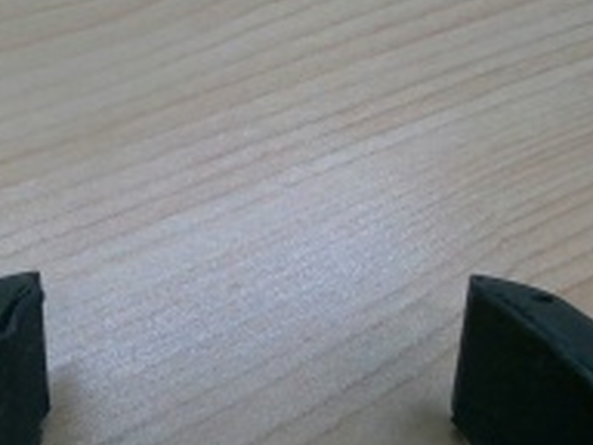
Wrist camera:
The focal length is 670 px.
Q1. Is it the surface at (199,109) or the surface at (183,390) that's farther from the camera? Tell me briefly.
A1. The surface at (199,109) is more distant.

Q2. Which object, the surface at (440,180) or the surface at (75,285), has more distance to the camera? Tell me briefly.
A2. Probably the surface at (440,180).

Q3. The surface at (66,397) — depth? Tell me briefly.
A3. 10.2 cm or so.

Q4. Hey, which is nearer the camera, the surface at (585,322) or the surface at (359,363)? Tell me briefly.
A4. The surface at (585,322) is the nearer one.

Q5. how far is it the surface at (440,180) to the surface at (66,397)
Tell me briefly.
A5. Roughly 8.3 cm.

